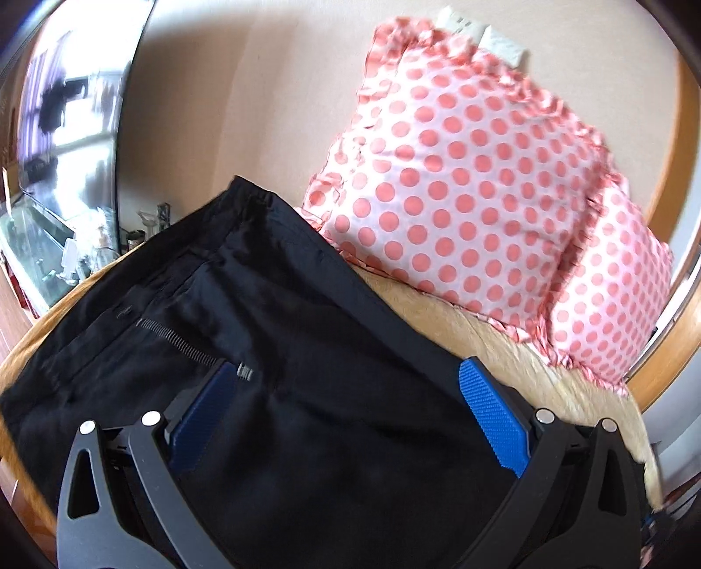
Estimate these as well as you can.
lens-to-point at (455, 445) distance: 0.195m.
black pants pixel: (272, 296)
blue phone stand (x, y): Not in this picture.
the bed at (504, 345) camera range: 0.367m.
